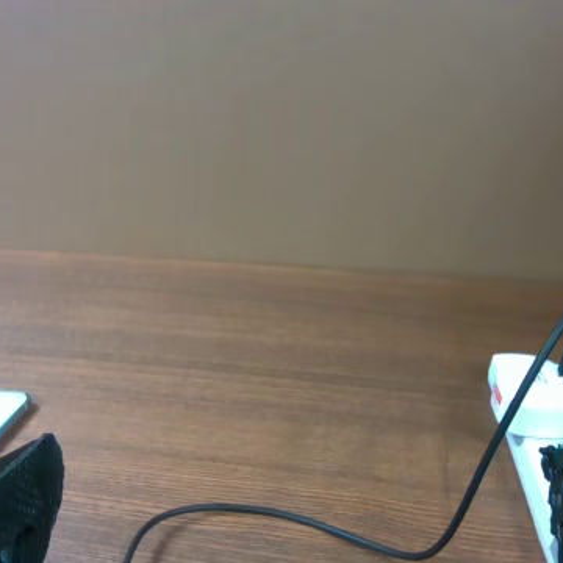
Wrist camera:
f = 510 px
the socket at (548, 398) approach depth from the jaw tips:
19.5 cm.
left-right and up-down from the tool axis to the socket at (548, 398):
15.4 cm right, 13.4 cm down.
